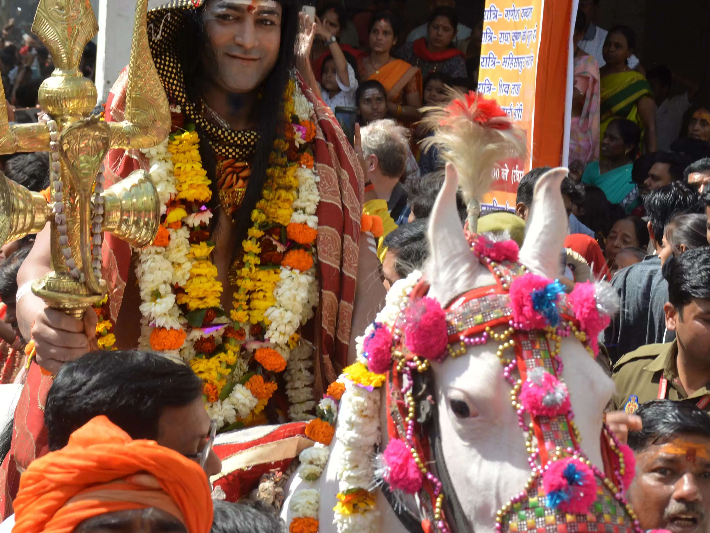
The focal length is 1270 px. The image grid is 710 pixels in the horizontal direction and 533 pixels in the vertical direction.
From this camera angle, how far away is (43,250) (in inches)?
149

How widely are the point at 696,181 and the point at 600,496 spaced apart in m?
4.83

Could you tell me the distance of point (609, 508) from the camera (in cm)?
262

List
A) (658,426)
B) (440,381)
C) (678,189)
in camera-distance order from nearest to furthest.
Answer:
1. (440,381)
2. (658,426)
3. (678,189)

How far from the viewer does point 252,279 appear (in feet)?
13.2

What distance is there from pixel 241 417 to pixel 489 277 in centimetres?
130

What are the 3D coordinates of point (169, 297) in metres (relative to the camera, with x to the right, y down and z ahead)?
(-0.57, 0.09, 3.87)

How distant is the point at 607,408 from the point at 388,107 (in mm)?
7742

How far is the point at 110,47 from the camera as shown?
11.1 metres

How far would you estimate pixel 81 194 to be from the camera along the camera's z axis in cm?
309

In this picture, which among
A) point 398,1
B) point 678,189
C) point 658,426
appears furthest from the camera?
point 398,1

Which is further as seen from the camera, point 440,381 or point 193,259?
point 193,259

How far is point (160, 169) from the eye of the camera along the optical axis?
3883 millimetres

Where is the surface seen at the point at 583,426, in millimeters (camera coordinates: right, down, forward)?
(486, 342, 2725)

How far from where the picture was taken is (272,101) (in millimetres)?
4011

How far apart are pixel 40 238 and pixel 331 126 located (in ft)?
3.48

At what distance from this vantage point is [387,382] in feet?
9.88

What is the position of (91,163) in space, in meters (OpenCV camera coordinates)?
(-0.64, -0.25, 3.08)

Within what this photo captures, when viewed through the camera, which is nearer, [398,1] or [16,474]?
[16,474]

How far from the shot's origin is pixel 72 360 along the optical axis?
313 cm

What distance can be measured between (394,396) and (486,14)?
4.92m

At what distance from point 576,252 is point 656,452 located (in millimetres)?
2062

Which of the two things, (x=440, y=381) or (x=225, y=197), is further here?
(x=225, y=197)
